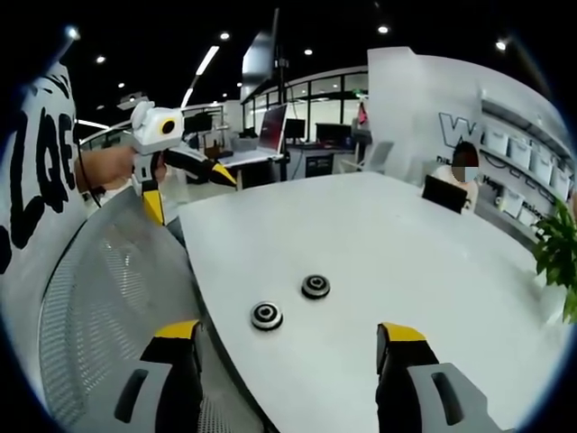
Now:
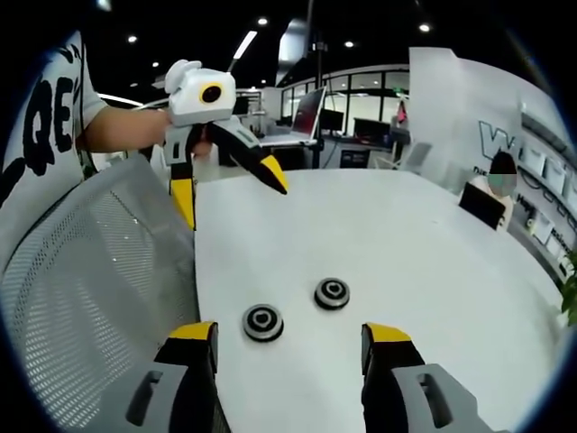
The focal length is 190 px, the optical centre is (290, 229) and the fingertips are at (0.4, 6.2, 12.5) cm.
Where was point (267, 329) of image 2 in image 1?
[270, 320]
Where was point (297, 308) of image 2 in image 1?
[289, 302]
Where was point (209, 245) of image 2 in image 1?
[203, 259]
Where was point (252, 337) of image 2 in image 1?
[259, 327]
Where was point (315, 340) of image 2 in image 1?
[309, 324]
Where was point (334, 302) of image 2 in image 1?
[318, 292]
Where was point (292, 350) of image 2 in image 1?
[293, 336]
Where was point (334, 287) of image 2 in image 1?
[317, 281]
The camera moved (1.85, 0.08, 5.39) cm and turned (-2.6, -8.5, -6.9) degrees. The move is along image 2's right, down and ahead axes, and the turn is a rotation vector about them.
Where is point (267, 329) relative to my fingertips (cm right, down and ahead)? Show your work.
Same point in image 1: (270, 320)
Lens distortion: small
Corrected for the turn = (270, 320) rotated by (2.6, 8.5, 6.9) degrees = (288, 308)
Parallax in x = 288 - 267 = 21 px
Pixels from centre = 288 - 290 = -2 px
Depth = (focal length * move right - pixels from centre * move ahead) / parallax = (190 * 1.85 - (-2) * 5.39) / 21 = (351.5 - (-10.78)) / 21 = 362.28 / 21 = 17.3 cm
Right of the camera ~ -2.3 cm
Down from the camera ~ 10.2 cm
From the fingertips = (right, down, depth) - fingertips = (-2.3, 10.2, 17.3) - (0.4, 6.2, 12.5) = (-2.7, 4.0, 4.8) cm
If I closed now, would that point be between the fingertips? no
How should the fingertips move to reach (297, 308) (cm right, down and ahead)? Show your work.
Same point in image 1: (289, 302)
Lens distortion: too large to triangulate
Depth ~ 21.5 cm
Right of the camera ~ 0.8 cm
Down from the camera ~ 9.6 cm
From the fingertips = (right, down, depth) - fingertips = (0.8, 9.6, 21.5) - (0.4, 6.2, 12.5) = (0.4, 3.4, 9.0) cm
If I closed now, would that point be between the fingertips? no
